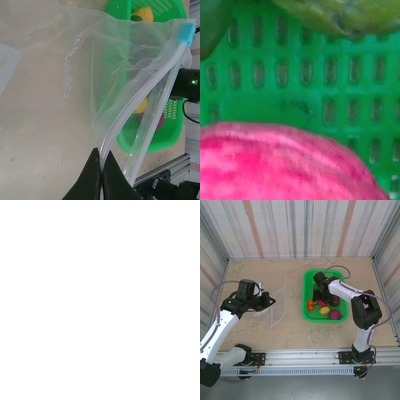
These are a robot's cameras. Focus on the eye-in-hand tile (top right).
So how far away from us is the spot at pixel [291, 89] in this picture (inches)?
Approximately 4.6 in.
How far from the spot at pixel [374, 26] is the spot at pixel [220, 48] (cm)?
Approximately 5.0 cm.
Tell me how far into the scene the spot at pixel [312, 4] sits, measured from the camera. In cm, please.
Approximately 7.5 cm.
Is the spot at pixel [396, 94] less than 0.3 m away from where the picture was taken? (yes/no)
Yes.
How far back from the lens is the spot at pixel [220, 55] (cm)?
Approximately 11.4 cm.
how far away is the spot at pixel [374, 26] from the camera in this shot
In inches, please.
Approximately 3.1 in.
